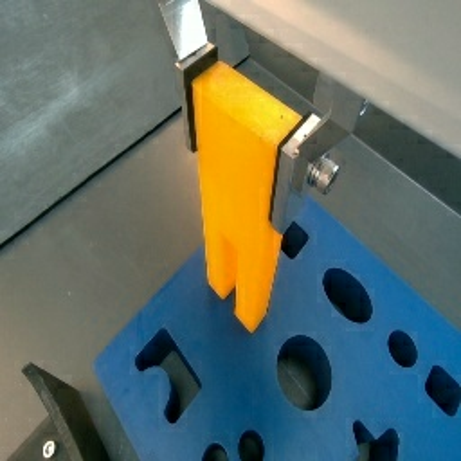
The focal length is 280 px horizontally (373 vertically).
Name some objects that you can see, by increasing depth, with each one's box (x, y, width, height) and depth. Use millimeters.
- black metal bracket: [9, 364, 101, 97]; 193 mm
- blue board with holes: [95, 200, 366, 261]; 218 mm

